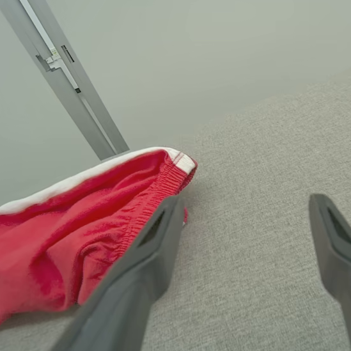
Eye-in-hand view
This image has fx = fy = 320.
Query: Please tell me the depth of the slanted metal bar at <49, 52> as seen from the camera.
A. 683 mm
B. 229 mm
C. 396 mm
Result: A
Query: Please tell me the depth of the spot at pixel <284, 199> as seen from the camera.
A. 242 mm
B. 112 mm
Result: A
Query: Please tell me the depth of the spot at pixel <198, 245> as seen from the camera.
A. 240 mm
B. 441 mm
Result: A
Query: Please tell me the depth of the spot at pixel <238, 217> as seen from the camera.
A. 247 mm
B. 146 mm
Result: A
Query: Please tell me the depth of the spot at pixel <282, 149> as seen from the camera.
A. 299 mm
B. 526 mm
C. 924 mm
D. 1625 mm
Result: A
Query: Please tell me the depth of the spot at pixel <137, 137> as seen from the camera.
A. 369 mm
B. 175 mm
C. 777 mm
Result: C
